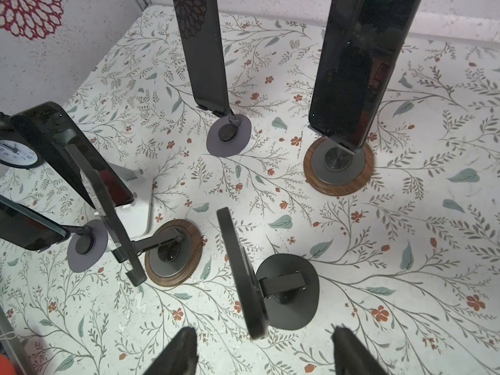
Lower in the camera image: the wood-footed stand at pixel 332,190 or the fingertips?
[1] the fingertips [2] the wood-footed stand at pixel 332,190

1

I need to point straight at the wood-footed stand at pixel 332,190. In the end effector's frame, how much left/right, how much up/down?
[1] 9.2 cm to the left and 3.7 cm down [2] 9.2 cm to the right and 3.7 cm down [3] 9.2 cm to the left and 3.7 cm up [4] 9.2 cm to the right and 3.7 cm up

2

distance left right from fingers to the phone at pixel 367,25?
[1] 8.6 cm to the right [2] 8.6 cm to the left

1

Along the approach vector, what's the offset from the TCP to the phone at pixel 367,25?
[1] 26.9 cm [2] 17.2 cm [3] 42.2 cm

2

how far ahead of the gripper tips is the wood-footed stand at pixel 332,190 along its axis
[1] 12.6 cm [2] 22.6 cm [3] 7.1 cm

2

